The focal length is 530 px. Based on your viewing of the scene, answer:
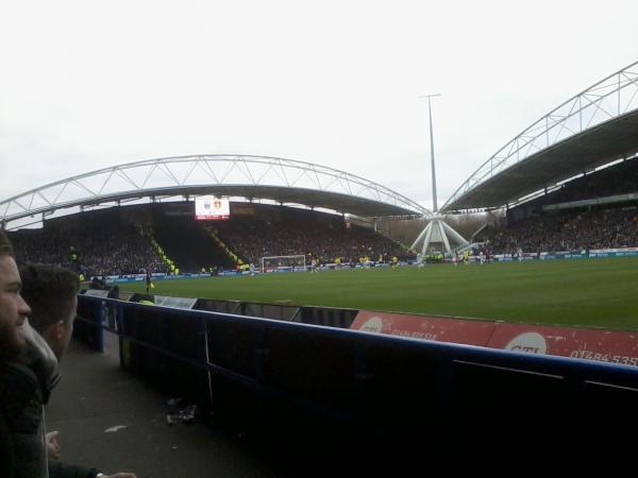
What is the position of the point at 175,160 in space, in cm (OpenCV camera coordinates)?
(-1492, -815, 5569)

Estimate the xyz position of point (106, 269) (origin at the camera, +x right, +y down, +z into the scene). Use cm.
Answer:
(-2224, 318, 5597)

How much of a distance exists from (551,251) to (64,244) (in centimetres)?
5158

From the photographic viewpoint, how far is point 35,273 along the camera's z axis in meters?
2.53

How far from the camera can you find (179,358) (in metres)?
7.20

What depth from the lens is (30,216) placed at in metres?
55.3

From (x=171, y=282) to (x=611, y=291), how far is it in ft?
124

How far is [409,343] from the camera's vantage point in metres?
3.62

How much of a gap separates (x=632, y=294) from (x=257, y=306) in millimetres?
11770

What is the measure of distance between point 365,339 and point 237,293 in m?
24.0

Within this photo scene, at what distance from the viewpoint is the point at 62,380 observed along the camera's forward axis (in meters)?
8.90

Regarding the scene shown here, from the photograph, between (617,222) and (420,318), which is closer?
(420,318)

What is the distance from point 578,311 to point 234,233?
60011 mm

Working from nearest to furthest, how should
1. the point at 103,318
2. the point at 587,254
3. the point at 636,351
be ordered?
1. the point at 636,351
2. the point at 103,318
3. the point at 587,254

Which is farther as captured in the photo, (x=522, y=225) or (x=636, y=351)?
(x=522, y=225)

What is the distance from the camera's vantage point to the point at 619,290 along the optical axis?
17.8 meters

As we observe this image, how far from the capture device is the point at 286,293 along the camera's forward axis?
26000mm

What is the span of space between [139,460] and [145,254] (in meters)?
58.4

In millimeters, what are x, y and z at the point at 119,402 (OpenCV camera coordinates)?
(-2698, 2209, 7223)

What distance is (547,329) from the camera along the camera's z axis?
6219 millimetres

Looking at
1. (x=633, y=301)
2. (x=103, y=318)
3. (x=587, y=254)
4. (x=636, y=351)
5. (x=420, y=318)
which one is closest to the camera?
(x=636, y=351)

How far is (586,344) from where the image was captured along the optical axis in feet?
19.2

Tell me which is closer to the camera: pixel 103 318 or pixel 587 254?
pixel 103 318
